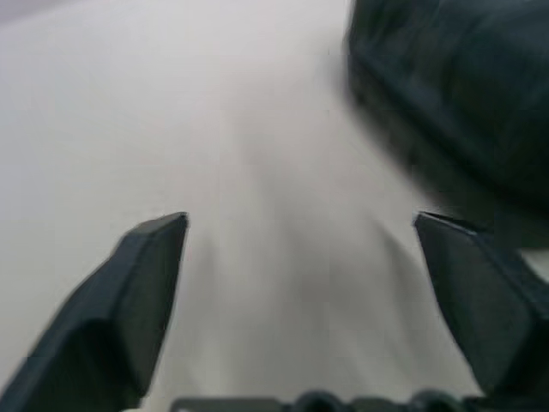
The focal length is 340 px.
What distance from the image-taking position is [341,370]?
10.7 cm

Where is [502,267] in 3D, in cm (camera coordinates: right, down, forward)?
(4.4, 1.2, 6.5)

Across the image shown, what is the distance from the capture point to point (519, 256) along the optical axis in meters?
0.067

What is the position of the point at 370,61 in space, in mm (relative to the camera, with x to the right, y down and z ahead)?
(45, -68, 156)

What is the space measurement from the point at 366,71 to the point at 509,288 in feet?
0.409

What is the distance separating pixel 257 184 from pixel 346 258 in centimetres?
5.2

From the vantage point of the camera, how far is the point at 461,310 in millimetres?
76

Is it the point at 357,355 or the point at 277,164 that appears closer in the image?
the point at 357,355

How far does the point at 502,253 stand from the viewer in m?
0.068

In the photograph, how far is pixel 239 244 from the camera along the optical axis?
0.446 ft

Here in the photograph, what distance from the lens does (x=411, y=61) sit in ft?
0.449

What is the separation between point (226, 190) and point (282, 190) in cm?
2.5

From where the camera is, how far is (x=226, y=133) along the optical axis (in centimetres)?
17.2

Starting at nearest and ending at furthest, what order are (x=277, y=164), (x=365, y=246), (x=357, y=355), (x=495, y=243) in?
(x=495, y=243), (x=357, y=355), (x=365, y=246), (x=277, y=164)

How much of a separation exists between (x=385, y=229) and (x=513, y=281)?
7.3cm

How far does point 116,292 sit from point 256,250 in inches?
2.98

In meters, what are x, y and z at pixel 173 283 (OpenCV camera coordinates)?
(-0.027, 0.021, 0.092)

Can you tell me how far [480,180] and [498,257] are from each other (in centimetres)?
5.7

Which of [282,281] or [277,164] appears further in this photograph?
[277,164]

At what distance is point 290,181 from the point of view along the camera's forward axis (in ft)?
0.500

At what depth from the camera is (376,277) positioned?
0.404 feet

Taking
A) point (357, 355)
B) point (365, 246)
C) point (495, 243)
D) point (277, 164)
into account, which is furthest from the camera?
point (277, 164)

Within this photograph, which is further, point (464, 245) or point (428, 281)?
point (428, 281)
